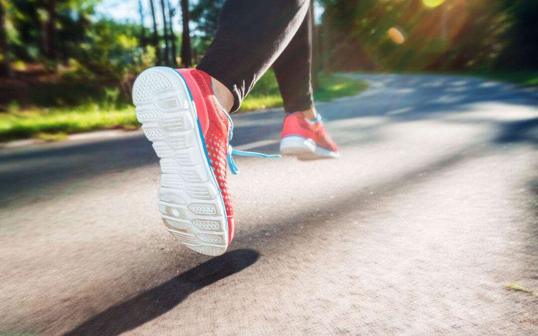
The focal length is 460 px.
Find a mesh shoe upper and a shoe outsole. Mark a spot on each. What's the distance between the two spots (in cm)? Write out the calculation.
Mesh shoe upper: pixel (212, 132), depth ≈ 63.1 cm
Shoe outsole: pixel (181, 162), depth ≈ 61.5 cm
Gap in the image plane ≈ 5.7 cm
Depth gap = 63.1 - 61.5 = 1.6 cm
Total distance = √(gap in the image plane² + depth gap²) = √(5.7² + 1.6²) = 5.9 cm
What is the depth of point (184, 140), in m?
0.610
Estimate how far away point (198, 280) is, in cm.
59.7
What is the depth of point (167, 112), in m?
0.613
